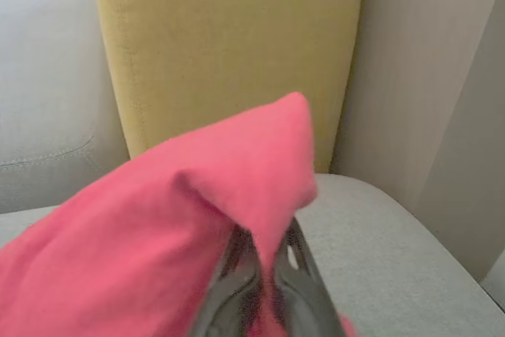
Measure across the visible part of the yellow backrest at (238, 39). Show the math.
True size ≈ 30.0 cm
Endpoints: (103, 39), (355, 39)
Apparent size = 355 − 103 = 252 px
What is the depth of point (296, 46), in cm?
42.2
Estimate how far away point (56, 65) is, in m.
0.670
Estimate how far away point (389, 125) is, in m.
0.451
